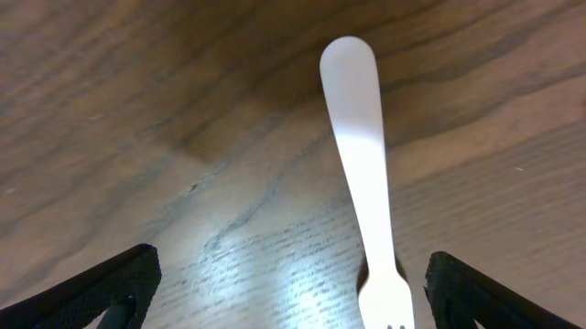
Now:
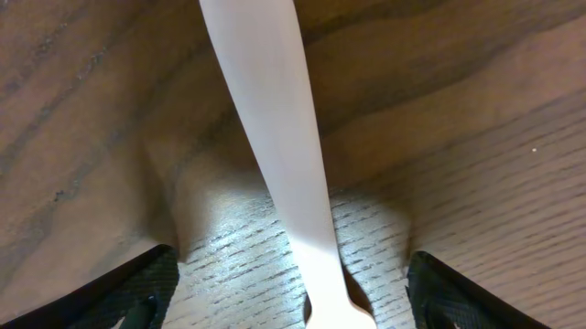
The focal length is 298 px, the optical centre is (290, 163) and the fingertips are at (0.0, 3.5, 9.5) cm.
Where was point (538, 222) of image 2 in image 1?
[523, 219]
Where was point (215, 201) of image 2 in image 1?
[305, 196]
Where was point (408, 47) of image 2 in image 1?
[442, 100]
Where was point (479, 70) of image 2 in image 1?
[485, 116]
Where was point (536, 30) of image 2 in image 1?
[519, 94]
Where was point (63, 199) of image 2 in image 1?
[196, 190]
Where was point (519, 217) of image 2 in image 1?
[511, 215]
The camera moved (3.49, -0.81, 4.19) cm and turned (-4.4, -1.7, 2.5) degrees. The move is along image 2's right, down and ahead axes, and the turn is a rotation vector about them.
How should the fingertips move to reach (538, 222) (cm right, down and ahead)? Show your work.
In image 1: (523, 219)
Lens distortion: small
Without the rotation = (523, 219) rotated by (4.4, 1.7, -2.5) degrees = (537, 186)
Parallax in y = 186 - 222 = -36 px
Pixels from centre = 186 - 163 = 23 px
Depth = (focal length · move down - pixels from centre · move ahead) / parallax = (298 · (-0.81) - 23 · 4.19) / (-36) = (-241.38 - 96.37) / (-36) = -337.75 / (-36) = 9.4 cm
Right of the camera = (x - centre x) · depth / focal length = (538 - 290) · 9.4 / 298 = 7.8 cm
Down from the camera = (y - centre y) · depth / focal length = (222 - 163) · 9.4 / 298 = 1.9 cm
From the fingertips = (right, down, depth) - fingertips = (7.8, 1.9, 9.4) - (0.0, 3.5, 9.5) = (7.8, -1.6, -0.1) cm
Between the fingers? no
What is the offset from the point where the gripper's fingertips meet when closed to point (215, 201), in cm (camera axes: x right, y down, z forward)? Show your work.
In image 1: (305, 196)
Lens distortion: small
Without the rotation = (305, 196) rotated by (4.4, 1.7, -2.5) degrees = (315, 172)
Parallax in x = 315 - 215 = 100 px
Pixels from centre = 315 - 290 = 25 px
Depth = (focal length · move right - pixels from centre · move ahead) / parallax = (298 · 3.49 - 25 · 4.19) / 100 = (1040.02 - 104.75) / 100 = 935.27 / 100 = 9.4 cm
Right of the camera = (x - centre x) · depth / focal length = (215 - 290) · 9.4 / 298 = -2.4 cm
Down from the camera = (y - centre y) · depth / focal length = (201 - 163) · 9.4 / 298 = 1.2 cm
From the fingertips = (right, down, depth) - fingertips = (-2.4, 1.2, 9.4) - (0.0, 3.5, 9.5) = (-2.4, -2.3, -0.1) cm
Between the fingers? no
